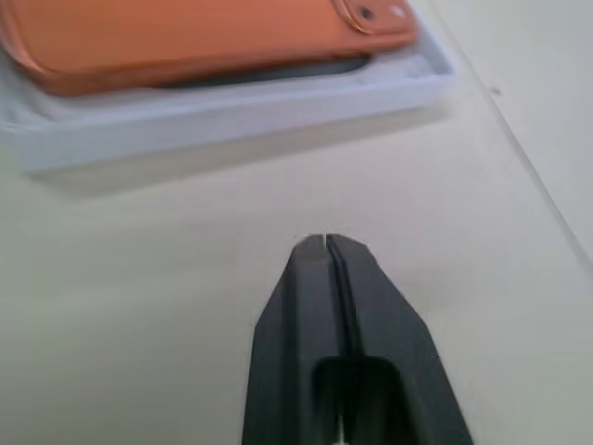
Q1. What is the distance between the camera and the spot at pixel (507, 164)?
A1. 20.7cm.

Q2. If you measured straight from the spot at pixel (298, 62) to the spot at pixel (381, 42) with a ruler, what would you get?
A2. 5.0cm.

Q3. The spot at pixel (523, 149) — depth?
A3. 22.0cm.

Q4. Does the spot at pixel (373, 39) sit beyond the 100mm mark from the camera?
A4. Yes.

